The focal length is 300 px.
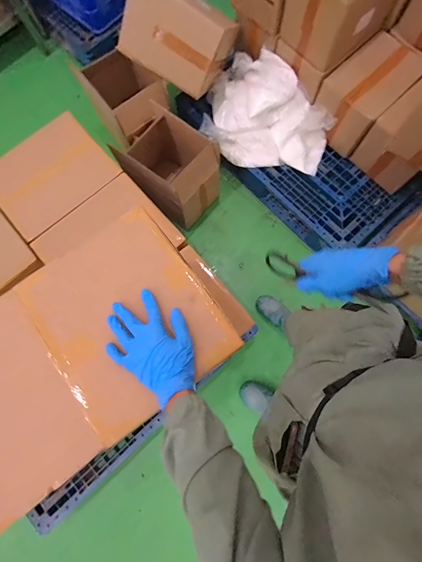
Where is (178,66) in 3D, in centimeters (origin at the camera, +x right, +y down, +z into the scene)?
(-12.6, -83.4, 115.0)

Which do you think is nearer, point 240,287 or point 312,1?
point 312,1

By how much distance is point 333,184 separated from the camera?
1332 mm

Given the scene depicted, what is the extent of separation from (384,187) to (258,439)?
1.180 metres

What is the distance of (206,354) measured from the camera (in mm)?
511

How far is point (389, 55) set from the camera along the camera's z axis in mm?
1183

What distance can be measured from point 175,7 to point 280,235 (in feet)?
3.124

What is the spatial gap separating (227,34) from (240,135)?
13.60 inches

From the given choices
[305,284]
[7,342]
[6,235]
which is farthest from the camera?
[7,342]

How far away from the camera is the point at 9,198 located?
1.022 meters

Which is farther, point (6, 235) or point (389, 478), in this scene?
point (6, 235)

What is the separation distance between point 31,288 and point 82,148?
2.327 feet

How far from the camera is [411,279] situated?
361 millimetres

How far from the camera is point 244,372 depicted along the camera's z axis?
136.4 centimetres

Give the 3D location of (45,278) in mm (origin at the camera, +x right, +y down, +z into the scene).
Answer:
(-324, -5, 580)

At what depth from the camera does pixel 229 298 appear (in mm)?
961

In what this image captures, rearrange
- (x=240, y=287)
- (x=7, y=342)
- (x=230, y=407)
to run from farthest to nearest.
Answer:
(x=240, y=287)
(x=230, y=407)
(x=7, y=342)

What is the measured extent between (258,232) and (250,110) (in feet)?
1.723

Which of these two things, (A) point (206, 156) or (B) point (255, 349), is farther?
(B) point (255, 349)

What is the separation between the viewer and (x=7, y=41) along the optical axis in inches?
63.44

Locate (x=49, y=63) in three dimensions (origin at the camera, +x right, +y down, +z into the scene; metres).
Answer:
(-0.960, -1.296, 1.760)

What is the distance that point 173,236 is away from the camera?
970mm

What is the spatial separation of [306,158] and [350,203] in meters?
0.280
